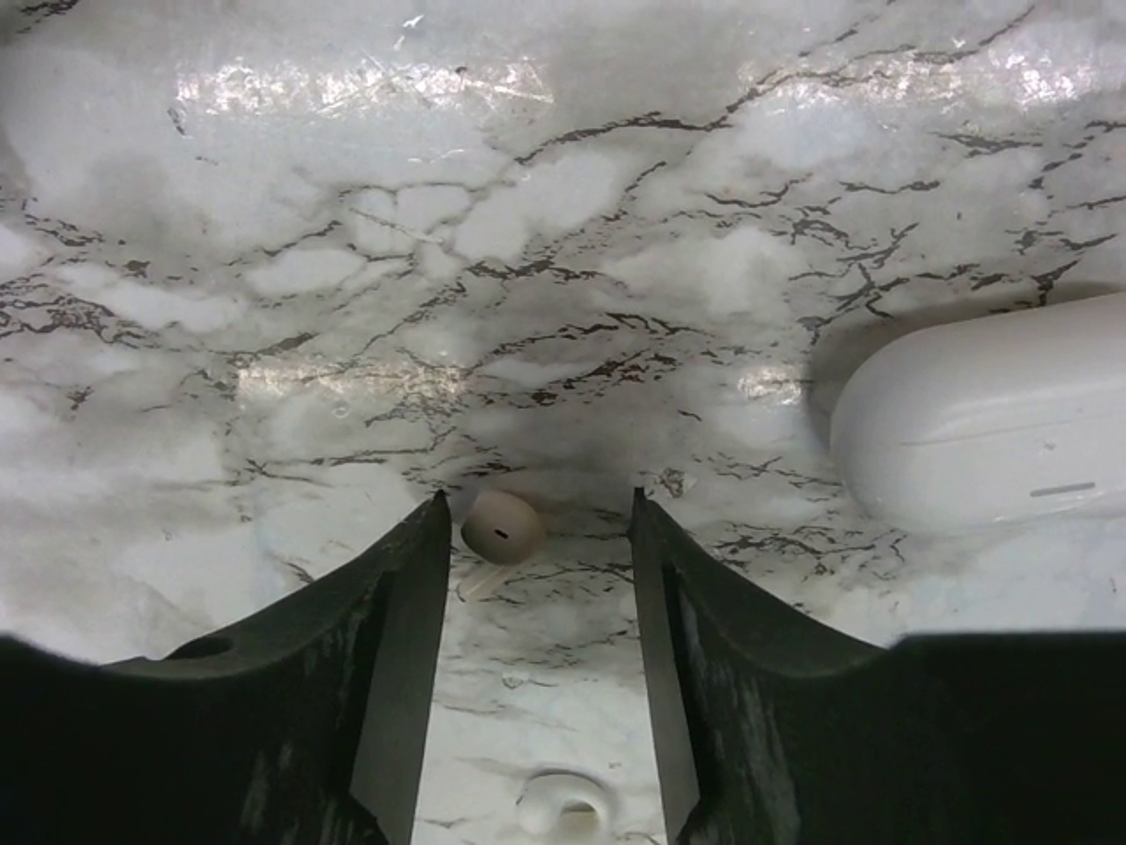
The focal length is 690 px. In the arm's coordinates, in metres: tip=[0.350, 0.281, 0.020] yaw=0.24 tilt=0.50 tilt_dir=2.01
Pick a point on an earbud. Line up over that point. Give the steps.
Earbud: pixel (502, 523)
Going straight down, the gripper lands at: (542, 507)
Gap right in the picture: about -0.009 m
Gap up in the picture: about -0.004 m
Picture right, in the arm's axes = (cos(yaw), sin(yaw)) = (cos(0.24), sin(0.24)) = (0.971, 0.238)
Picture up, in the arm's axes = (-sin(yaw), cos(yaw)) = (-0.238, 0.971)
Move = gap right * picture right + gap up * picture up = -0.009 * (0.971, 0.238) + (-0.004) * (-0.238, 0.971) = (-0.008, -0.006) m
New position = tip + move = (0.350, 0.281) + (-0.008, -0.006) = (0.342, 0.275) m
Distance to move = sqrt((-0.008)^2 + (-0.006)^2) = 0.010 m
Lined up to begin with (within 0.02 m)? 0.010 < 0.02, so yes
